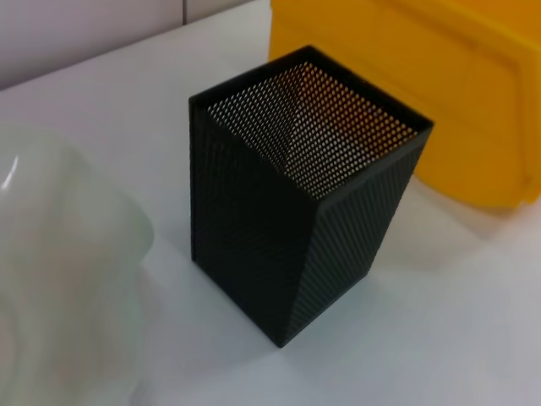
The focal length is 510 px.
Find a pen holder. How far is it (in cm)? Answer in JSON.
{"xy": [304, 229], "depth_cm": 18.8}
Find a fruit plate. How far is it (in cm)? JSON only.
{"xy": [59, 280], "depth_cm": 25.6}
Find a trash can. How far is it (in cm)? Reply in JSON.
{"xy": [439, 94], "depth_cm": 29.6}
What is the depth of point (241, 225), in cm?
22.2
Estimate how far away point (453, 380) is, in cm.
25.4
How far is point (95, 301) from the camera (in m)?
0.244
